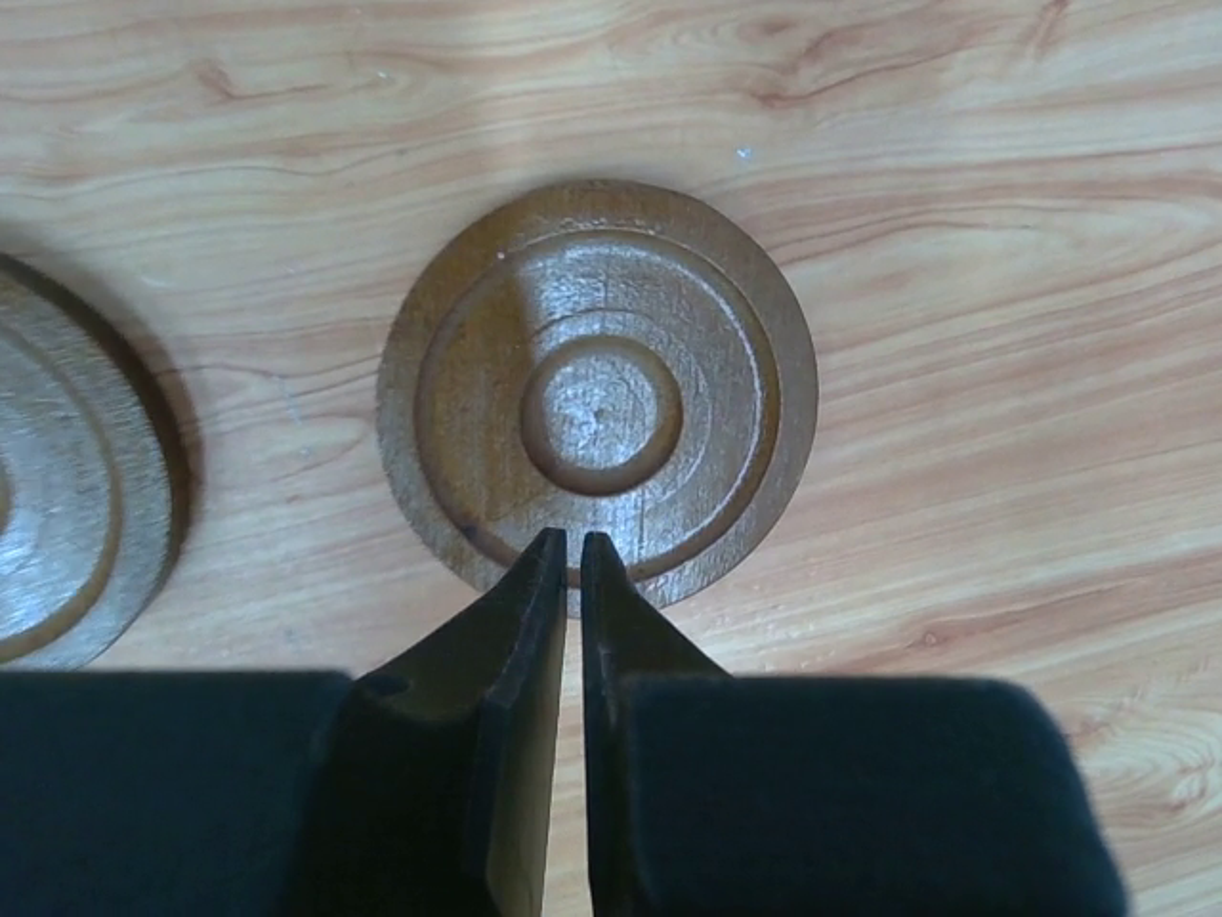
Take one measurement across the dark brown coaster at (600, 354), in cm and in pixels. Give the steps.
True size ≈ 10.8 cm
Edges: (381, 370), (817, 408)
Size in the image = √((817 - 381)² + (408 - 370)²) = 438 px
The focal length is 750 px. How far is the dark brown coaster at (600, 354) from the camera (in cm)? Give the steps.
Depth = focal length × true size / size in the image = 750 × 10.8 / 438 = 18.5 cm
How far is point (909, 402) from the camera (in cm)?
20.4
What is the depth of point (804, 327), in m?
0.18
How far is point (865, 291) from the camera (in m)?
0.19
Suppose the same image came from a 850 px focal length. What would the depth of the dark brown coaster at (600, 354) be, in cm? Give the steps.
Depth = focal length × true size / size in the image = 850 × 10.8 / 438 = 21.0 cm
